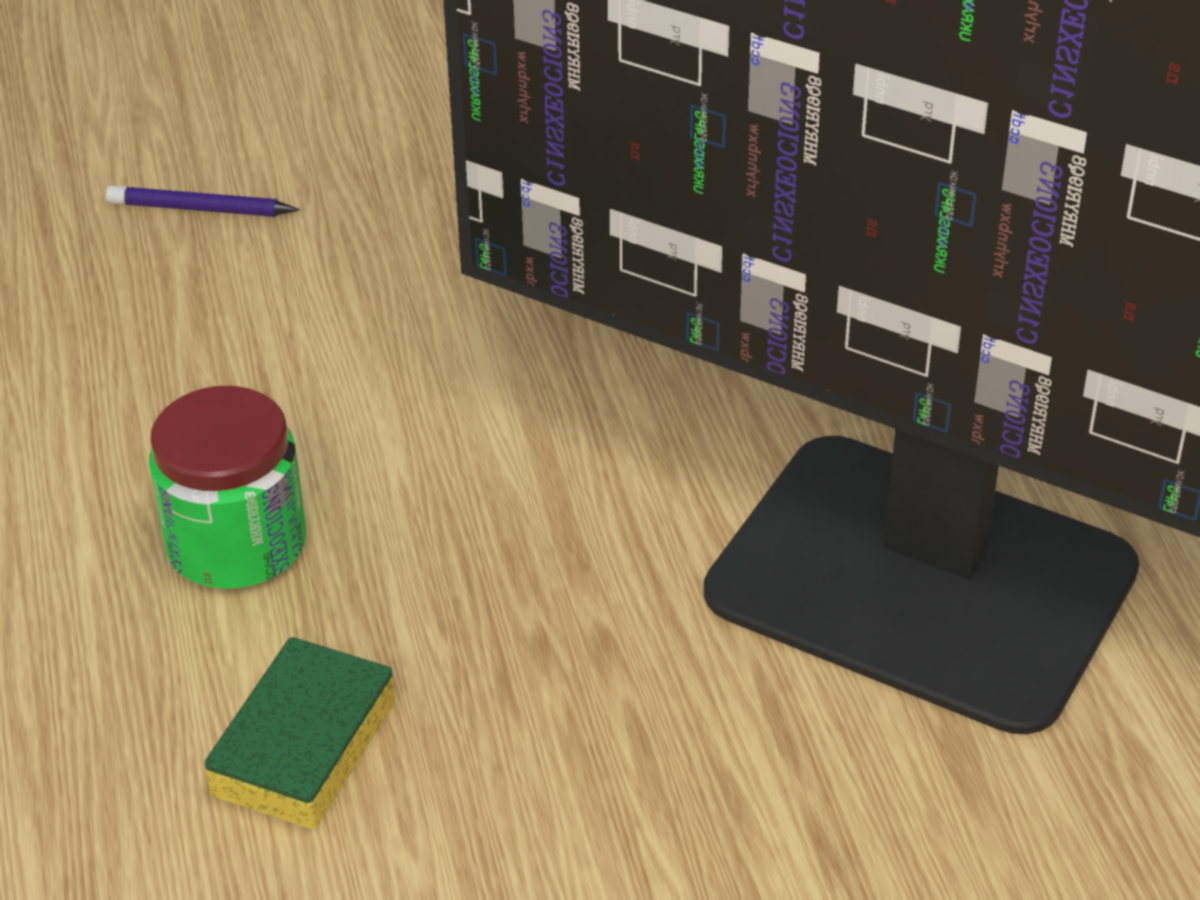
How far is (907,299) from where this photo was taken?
125.9 cm

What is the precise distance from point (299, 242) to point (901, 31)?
0.602m

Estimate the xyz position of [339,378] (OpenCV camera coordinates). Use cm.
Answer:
(-16.8, -4.6, 153.3)

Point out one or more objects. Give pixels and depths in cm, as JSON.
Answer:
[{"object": "sponge", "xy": [300, 732], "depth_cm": 127.7}, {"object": "jar", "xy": [227, 487], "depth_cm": 133.8}]

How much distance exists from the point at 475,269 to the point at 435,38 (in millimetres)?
457

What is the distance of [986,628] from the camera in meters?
1.353

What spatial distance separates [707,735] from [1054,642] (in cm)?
20.7

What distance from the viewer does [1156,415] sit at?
48.07 inches

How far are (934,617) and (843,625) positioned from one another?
0.173ft

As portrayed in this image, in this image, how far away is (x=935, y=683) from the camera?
1323mm

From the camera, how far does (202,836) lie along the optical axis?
1262 mm

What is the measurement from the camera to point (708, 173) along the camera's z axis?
1.276 metres

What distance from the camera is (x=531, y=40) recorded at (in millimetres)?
1283

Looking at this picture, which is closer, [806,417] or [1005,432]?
[1005,432]

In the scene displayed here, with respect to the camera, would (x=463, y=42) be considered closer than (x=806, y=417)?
Yes

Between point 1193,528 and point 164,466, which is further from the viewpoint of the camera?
point 164,466

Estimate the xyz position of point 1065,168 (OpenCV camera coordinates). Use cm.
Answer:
(22.7, -13.7, 115.5)

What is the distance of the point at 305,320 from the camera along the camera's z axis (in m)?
1.576
